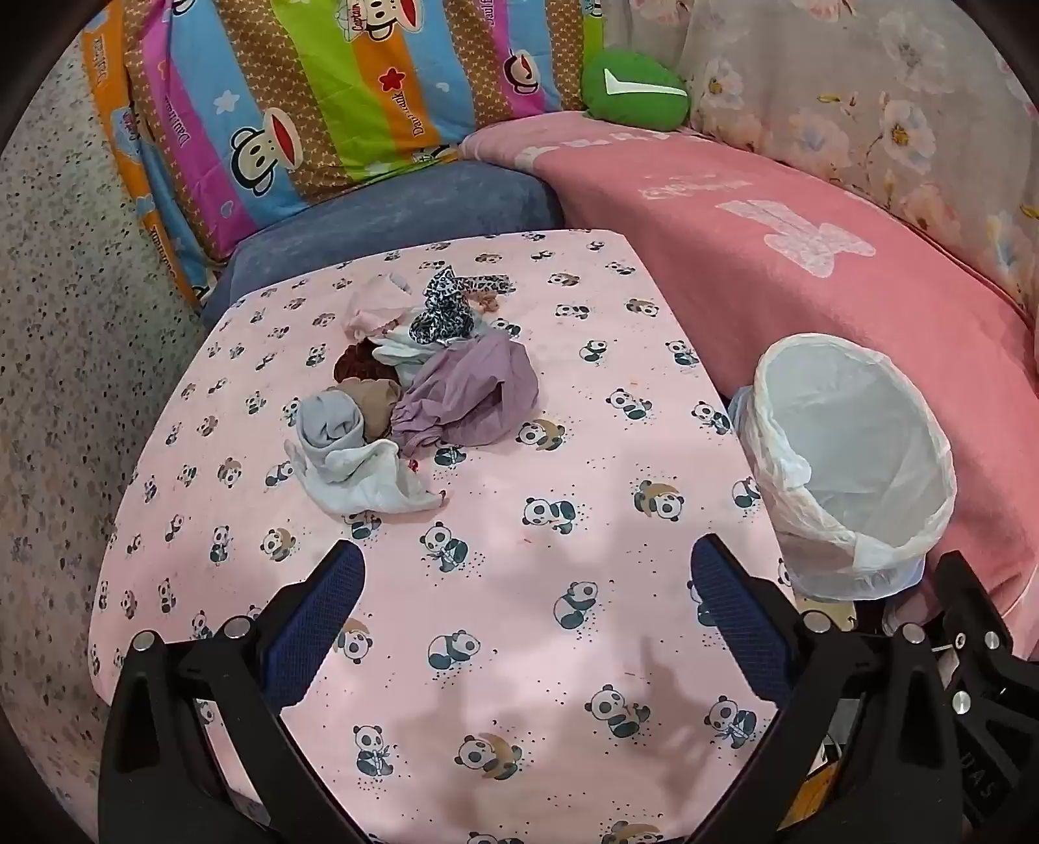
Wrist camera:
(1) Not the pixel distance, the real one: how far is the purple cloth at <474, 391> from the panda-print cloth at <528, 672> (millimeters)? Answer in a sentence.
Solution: The vector from the purple cloth at <474, 391> to the panda-print cloth at <528, 672> has a length of 177 millimetres.
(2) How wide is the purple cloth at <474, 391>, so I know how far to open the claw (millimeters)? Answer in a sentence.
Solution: A grasp on the purple cloth at <474, 391> requires a jaw opening of about 74 millimetres.
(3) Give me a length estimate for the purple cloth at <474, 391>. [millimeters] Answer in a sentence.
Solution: From one end to the other, the purple cloth at <474, 391> is roughly 112 millimetres.
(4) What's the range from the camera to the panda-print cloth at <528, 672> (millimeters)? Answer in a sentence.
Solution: Along the camera's viewing axis, the panda-print cloth at <528, 672> is 196 millimetres out.
